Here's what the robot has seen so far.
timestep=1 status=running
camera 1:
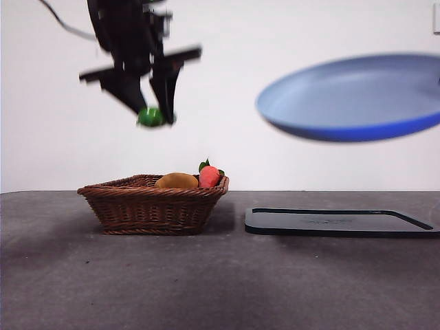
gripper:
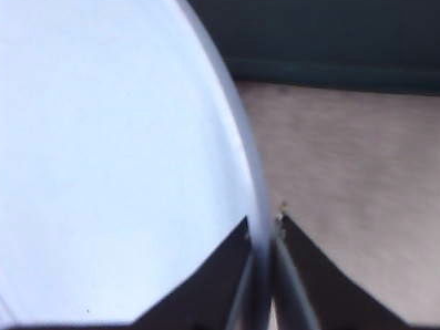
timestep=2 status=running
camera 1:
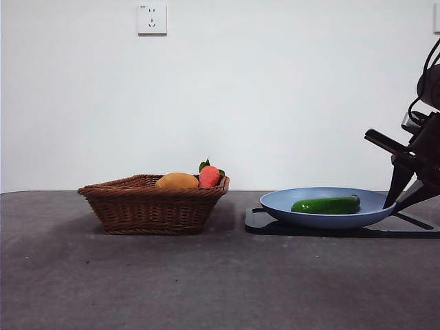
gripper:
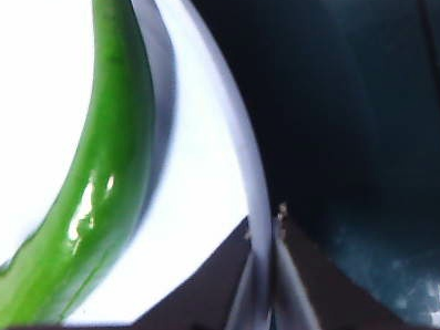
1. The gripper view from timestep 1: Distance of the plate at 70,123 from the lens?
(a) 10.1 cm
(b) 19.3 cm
b
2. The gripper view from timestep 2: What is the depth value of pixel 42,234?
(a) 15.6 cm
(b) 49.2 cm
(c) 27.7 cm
a
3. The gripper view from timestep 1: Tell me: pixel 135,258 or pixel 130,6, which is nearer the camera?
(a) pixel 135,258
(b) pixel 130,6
b
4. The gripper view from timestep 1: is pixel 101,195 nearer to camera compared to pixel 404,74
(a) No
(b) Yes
b
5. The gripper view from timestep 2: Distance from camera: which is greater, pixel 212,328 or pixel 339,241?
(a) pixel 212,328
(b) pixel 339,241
b
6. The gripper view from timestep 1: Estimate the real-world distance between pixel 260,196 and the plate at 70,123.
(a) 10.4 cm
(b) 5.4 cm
a
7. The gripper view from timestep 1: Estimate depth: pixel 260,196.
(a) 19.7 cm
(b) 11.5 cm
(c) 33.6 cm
b
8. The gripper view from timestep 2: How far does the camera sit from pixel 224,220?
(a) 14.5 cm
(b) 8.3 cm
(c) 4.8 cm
a
